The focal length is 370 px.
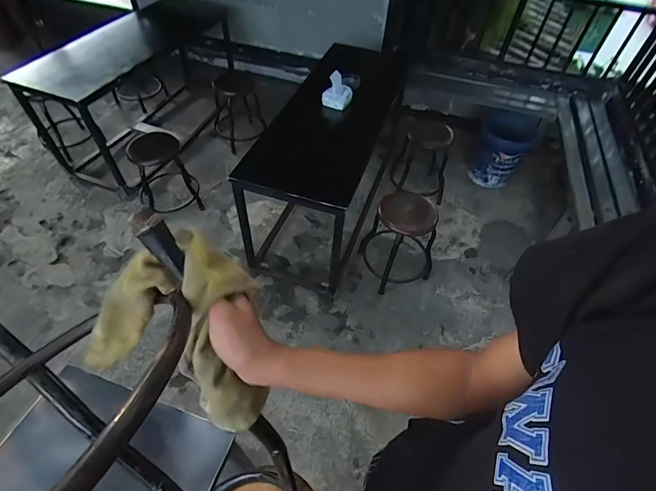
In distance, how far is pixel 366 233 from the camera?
2.077m

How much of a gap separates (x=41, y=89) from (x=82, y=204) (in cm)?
63.9

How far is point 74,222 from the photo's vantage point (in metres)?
1.952

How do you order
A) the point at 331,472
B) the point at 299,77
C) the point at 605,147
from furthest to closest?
the point at 299,77
the point at 605,147
the point at 331,472

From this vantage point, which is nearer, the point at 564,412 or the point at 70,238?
the point at 564,412

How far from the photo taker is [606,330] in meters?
0.229

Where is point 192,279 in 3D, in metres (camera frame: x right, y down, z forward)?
(-0.125, 0.031, 0.343)

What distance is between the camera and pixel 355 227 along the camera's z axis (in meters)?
2.081

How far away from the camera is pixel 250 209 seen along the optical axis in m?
2.033

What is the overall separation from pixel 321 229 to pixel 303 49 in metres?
1.337

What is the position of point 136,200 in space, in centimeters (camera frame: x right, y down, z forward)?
(-105.9, -25.0, 204.6)

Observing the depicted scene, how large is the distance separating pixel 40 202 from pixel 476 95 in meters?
2.484

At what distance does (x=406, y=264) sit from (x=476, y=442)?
1.553m

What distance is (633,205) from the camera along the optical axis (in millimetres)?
1651

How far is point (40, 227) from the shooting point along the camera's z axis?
1907mm

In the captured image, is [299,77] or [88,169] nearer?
[88,169]

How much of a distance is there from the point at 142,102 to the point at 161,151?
38.63 inches

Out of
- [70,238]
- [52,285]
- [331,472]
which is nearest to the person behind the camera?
[331,472]

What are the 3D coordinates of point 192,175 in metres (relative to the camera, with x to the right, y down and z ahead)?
(-0.779, -0.404, 2.137)

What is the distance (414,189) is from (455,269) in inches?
23.56

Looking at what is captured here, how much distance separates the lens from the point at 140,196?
2005 millimetres

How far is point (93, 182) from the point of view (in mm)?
2066

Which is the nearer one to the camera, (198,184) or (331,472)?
(331,472)
